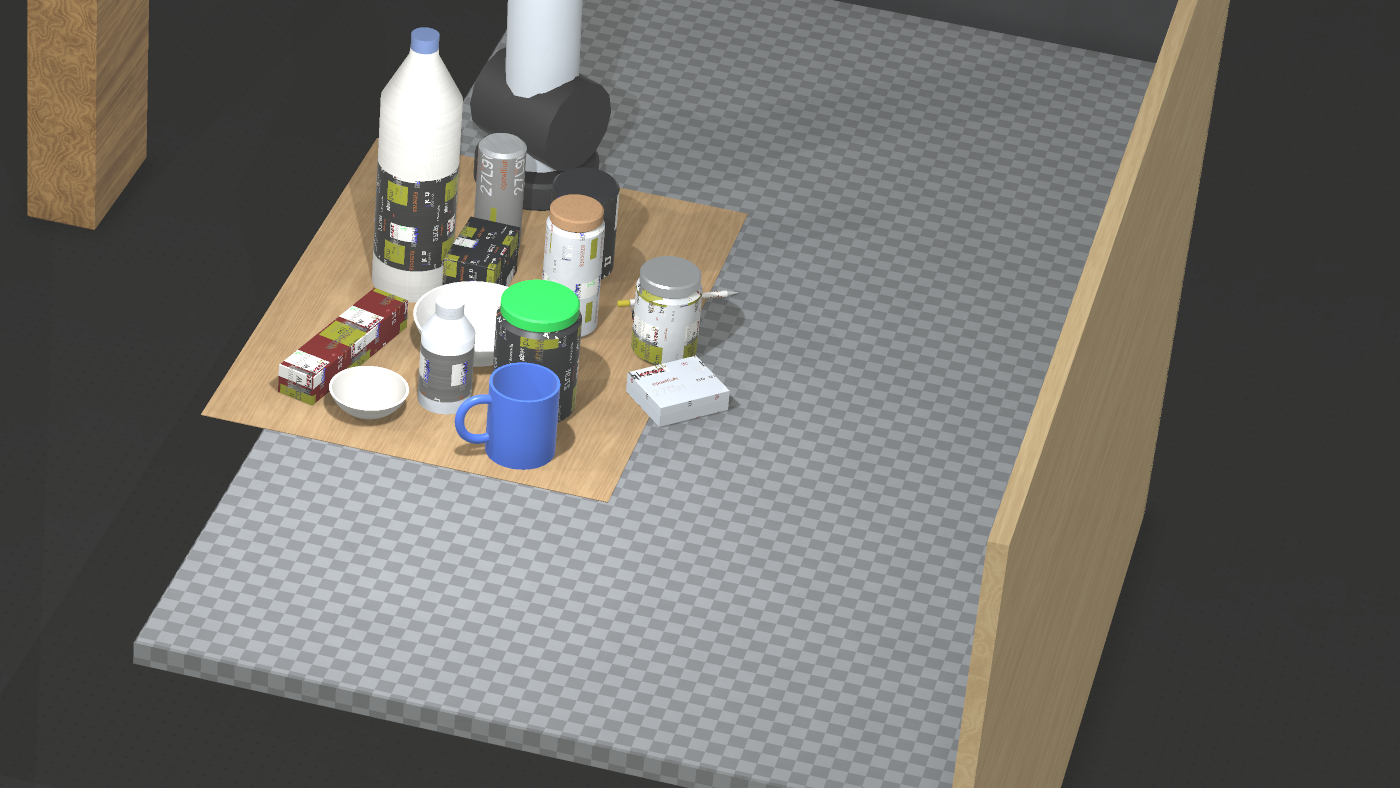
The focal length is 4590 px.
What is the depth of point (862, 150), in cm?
536.0
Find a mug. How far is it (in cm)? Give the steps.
Position in the image: (517, 416)
Endpoints: (502, 465), (510, 364)
Span in pixels = sqrt((510 - 502)^2 + (465 - 364)^2) = 101 px
Physical span: about 10.6 cm
Depth = focal length * physical span / span in pixels = 4590 * 10.6 / 101 = 481.7 cm
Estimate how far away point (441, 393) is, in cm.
482.2
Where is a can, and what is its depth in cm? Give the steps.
Position in the image: (500, 179)
Endpoints: (497, 221), (503, 133)
Span in pixels = sqrt((503 - 497)^2 + (221 - 133)^2) = 88 px
Physical span: about 9.9 cm
Depth = focal length * physical span / span in pixels = 4590 * 9.9 / 88 = 516.4 cm
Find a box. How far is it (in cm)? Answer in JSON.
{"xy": [342, 345], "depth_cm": 486.4}
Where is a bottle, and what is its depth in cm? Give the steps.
Position in the image: (446, 357)
Endpoints: (443, 413), (450, 293)
Span in pixels = sqrt((450 - 443)^2 + (413 - 293)^2) = 120 px
Physical span: about 13.3 cm
Depth = focal length * physical span / span in pixels = 4590 * 13.3 / 120 = 508.7 cm
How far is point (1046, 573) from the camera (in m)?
4.616
